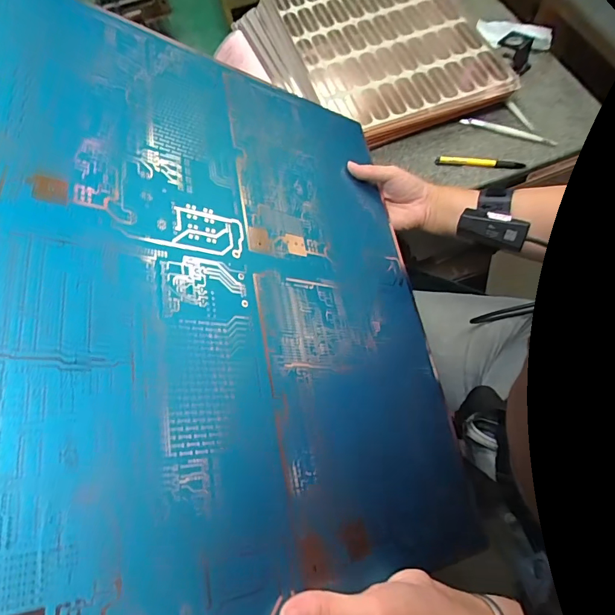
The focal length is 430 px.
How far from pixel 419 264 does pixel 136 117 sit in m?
0.774

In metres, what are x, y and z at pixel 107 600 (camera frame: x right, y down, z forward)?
(-0.098, 0.144, 0.210)

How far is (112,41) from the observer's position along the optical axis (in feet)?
1.259

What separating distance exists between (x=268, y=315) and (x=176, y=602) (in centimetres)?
19.9

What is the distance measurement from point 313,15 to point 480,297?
0.619 m

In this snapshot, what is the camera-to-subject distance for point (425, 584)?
28.6cm

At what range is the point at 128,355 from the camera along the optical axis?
269 millimetres

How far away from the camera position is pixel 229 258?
13.83 inches

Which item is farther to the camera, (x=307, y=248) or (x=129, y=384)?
(x=307, y=248)

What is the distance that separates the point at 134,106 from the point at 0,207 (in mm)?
154

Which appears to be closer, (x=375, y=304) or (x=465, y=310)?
(x=375, y=304)

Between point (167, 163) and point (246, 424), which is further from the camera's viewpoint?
point (167, 163)

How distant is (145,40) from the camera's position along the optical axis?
1.352ft

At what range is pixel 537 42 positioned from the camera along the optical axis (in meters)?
0.736

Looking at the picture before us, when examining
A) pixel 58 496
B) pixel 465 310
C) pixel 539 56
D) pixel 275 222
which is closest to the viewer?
pixel 58 496

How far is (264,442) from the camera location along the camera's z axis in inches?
11.71

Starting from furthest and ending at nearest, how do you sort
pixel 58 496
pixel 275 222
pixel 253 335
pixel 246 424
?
pixel 275 222, pixel 253 335, pixel 246 424, pixel 58 496

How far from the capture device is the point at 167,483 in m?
0.248

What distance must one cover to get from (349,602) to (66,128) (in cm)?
37.5

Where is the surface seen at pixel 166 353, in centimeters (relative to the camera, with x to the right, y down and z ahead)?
(-9.4, 3.0, 28.6)

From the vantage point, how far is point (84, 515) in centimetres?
21.9

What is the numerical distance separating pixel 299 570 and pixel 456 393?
0.385 meters

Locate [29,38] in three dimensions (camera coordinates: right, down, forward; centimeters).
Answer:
(-21.5, -20.7, 33.1)
